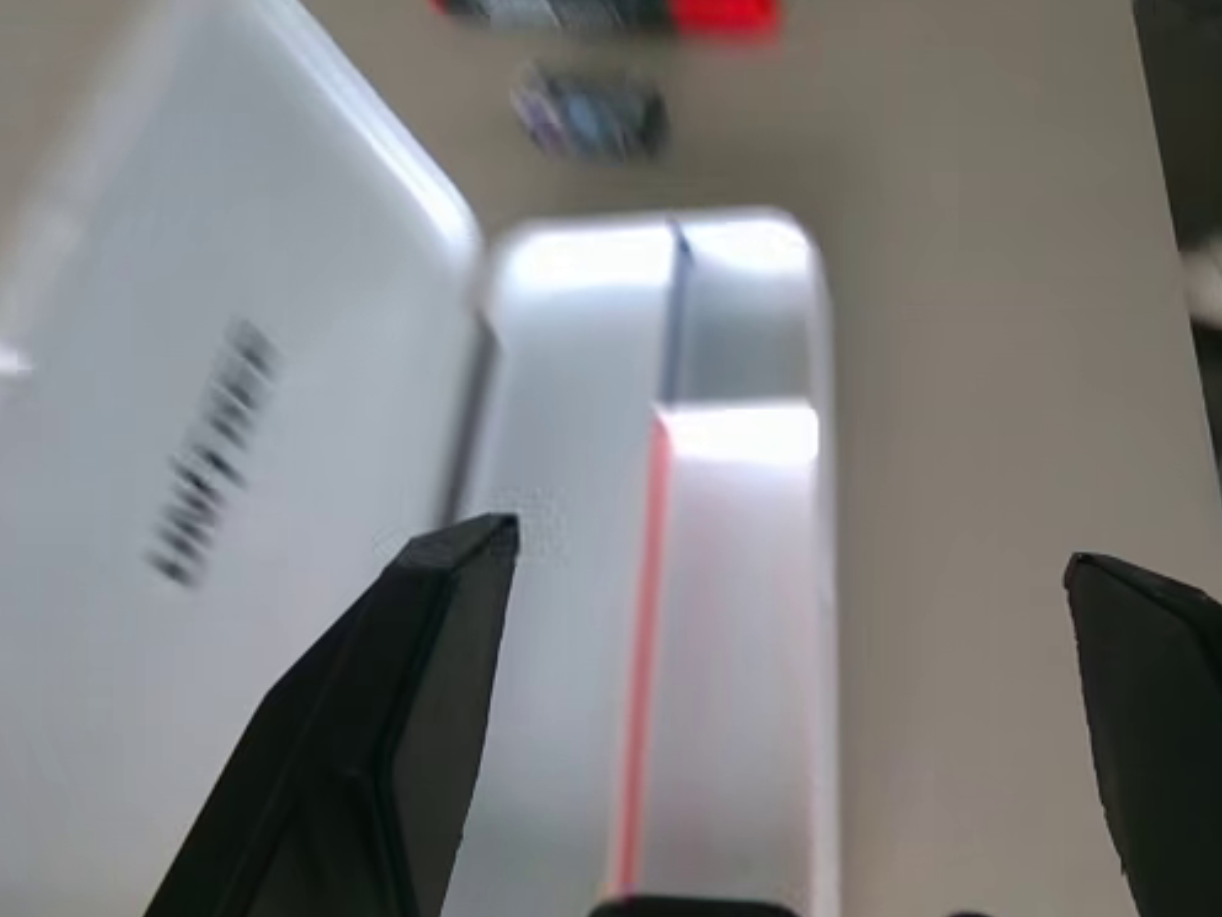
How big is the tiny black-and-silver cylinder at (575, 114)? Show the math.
Real size: about 4.8 cm
Edges: (514, 111), (669, 121)
Apparent size = sqrt((669 - 514)^2 + (121 - 111)^2) = 155 px
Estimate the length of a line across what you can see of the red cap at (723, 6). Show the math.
Real size: about 3.5 cm
Edges: (668, 6), (777, 6)
Apparent size = 777 - 668 = 109 px
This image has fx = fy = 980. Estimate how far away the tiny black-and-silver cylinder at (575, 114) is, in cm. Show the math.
Depth = focal length * real size / apparent size = 980 * 4.8 / 155 = 30.3 cm
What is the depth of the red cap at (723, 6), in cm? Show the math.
Depth = focal length * real size / apparent size = 980 * 3.5 / 109 = 31.5 cm
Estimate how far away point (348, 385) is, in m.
0.212
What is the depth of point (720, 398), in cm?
24.1
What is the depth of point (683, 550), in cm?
22.3
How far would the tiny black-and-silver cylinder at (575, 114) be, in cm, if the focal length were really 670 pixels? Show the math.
Depth = focal length * real size / apparent size = 670 * 4.8 / 155 = 20.7 cm
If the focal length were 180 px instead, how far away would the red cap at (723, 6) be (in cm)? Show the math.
Depth = focal length * real size / apparent size = 180 * 3.5 / 109 = 5.8 cm
